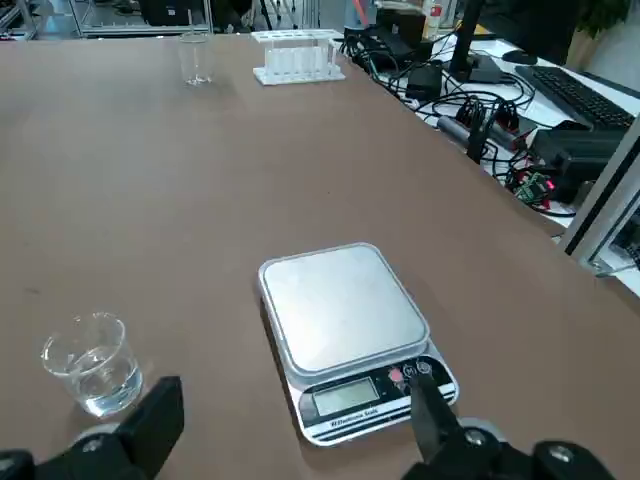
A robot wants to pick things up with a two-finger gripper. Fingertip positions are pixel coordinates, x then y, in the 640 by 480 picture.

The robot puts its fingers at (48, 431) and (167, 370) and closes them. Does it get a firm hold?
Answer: No

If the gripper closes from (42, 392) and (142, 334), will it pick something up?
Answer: Yes

